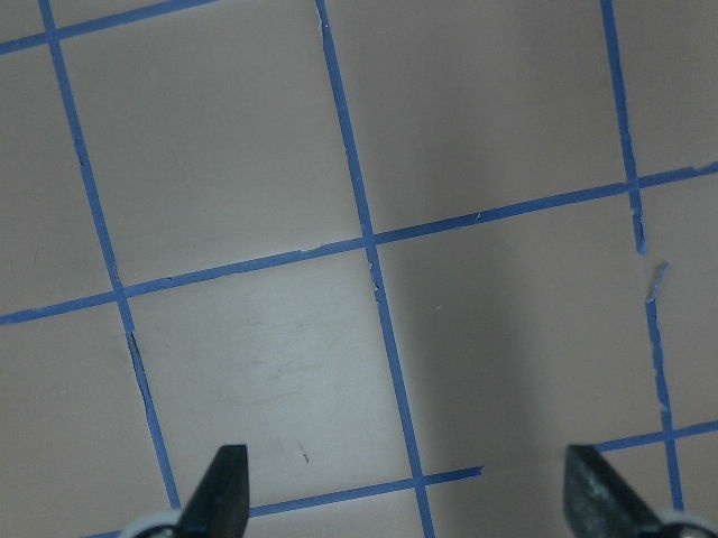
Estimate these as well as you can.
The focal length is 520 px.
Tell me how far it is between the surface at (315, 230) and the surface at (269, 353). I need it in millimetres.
126
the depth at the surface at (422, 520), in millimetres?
512
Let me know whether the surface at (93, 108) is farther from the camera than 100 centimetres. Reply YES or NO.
NO
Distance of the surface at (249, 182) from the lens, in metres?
0.478
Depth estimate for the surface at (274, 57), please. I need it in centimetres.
46.4
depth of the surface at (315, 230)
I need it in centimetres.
48.1
